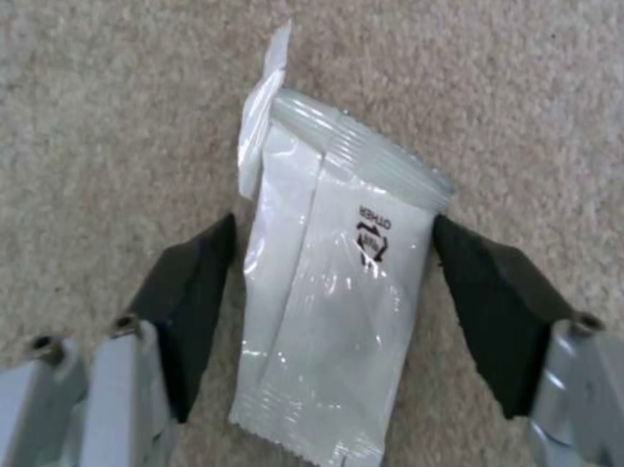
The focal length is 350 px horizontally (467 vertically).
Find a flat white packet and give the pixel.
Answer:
(321,327)

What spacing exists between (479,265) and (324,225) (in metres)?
0.05

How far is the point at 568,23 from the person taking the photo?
142 millimetres

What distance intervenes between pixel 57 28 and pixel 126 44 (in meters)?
0.03

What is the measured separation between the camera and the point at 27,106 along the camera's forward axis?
4.79 inches

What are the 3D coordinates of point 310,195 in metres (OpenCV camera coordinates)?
(-0.001, -0.009, 0.108)

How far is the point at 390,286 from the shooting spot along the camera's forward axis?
0.12 meters

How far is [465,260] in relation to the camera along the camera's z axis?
10.7cm

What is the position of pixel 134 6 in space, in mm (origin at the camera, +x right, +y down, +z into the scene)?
(-68, -65, 130)

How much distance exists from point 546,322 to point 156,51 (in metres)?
0.14

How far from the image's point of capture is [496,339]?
9.3cm

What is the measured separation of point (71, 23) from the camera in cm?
12.7

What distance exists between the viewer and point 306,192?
0.355 feet

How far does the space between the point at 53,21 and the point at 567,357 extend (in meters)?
0.18

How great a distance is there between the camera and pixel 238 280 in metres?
0.13

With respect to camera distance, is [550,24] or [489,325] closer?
[489,325]

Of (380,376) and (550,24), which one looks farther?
(550,24)
